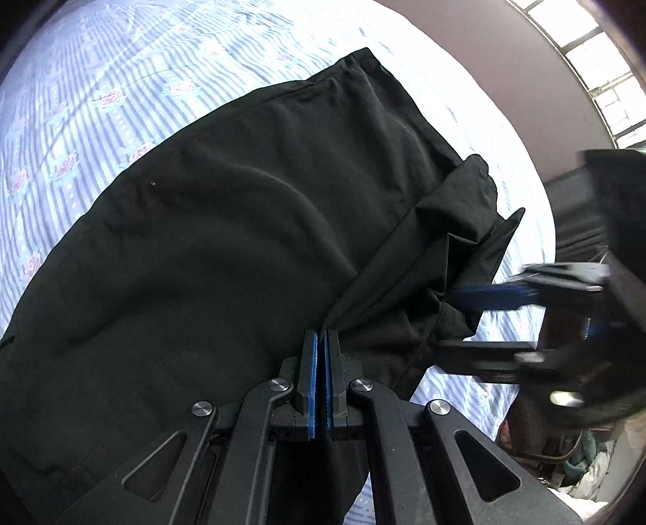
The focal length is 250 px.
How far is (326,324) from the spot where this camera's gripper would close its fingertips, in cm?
1.1

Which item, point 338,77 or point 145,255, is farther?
point 338,77

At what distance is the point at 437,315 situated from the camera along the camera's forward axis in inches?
5.93

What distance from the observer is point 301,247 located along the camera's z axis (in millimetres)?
145

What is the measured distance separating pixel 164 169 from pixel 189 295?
77 millimetres

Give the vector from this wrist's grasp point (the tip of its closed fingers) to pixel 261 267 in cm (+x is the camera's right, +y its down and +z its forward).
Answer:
(-3.1, -3.7, 0.3)

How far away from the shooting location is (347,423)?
0.064 meters

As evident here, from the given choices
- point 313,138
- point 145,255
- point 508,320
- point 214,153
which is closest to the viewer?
point 145,255

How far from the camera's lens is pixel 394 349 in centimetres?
14.8

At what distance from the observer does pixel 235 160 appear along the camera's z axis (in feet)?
0.443

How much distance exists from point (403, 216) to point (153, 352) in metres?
0.185

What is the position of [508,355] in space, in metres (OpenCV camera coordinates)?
(0.090, 0.040, 0.088)

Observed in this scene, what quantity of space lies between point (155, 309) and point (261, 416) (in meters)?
0.085

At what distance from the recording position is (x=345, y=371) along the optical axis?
90mm

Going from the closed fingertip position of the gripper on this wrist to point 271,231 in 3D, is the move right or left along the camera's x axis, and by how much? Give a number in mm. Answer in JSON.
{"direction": "left", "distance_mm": 27}

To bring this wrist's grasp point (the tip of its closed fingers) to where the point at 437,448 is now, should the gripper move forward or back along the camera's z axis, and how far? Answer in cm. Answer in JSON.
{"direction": "back", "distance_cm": 8.2}

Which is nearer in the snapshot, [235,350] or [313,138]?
[235,350]

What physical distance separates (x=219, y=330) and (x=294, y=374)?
0.054 metres

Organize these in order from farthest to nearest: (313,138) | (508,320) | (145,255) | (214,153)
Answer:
(508,320)
(313,138)
(214,153)
(145,255)

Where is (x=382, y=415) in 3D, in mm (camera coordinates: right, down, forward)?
(18, 40, 61)

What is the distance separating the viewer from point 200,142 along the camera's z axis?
129 millimetres

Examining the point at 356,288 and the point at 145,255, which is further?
the point at 356,288

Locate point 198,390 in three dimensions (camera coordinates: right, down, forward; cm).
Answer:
(-6.2, 6.0, 10.5)

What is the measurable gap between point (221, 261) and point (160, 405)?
8.5 cm

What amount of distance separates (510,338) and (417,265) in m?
0.188

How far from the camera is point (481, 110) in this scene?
0.328 metres

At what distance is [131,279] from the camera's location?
0.332 ft
